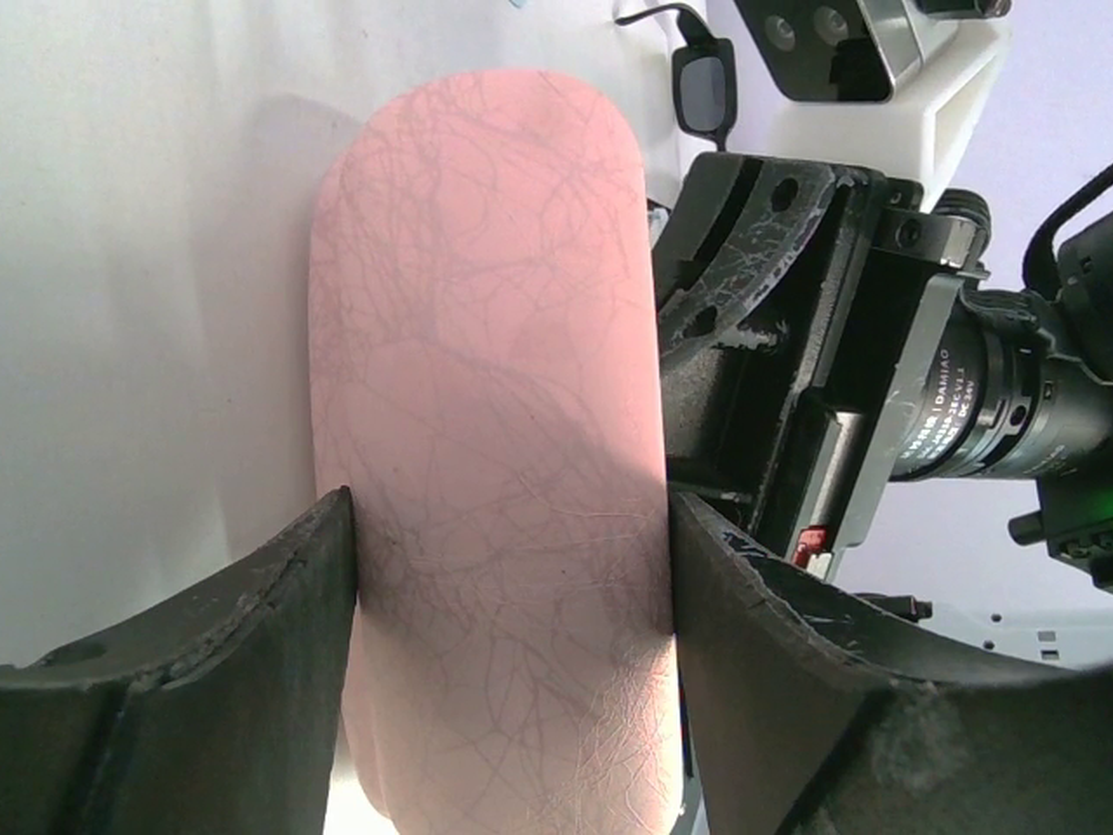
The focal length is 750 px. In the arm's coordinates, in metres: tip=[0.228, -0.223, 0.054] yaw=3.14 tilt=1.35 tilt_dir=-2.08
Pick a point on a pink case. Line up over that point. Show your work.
Pink case: at (480, 277)
Going straight down, the gripper lands at: (309, 514)
Offset right in the image ≈ -0.022 m, ignoring height (the point only appears right of the landing spot because of the viewpoint)
Offset up in the image ≈ 0.040 m
Image right, in the arm's axes = (cos(yaw), sin(yaw)) = (cos(3.14), sin(3.14)) = (-1.000, 0.002)
Image up, in the arm's axes = (-sin(yaw), cos(yaw)) = (-0.002, -1.000)
Move = offset right * image right + offset up * image up = -0.022 * (-1.000, 0.002) + 0.040 * (-0.002, -1.000) = (0.022, -0.040) m
Target = tip + move = (0.228, -0.223) + (0.022, -0.040) = (0.250, -0.263) m
Length of the move = sqrt(0.022^2 + (-0.040)^2) = 0.046 m
Lined up already (within 0.02 m)? 0.046 >= 0.02, so no
